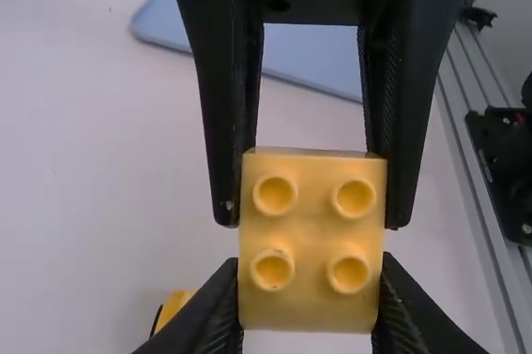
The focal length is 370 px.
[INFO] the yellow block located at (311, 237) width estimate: 0.031m
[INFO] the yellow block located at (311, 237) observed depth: 0.077m
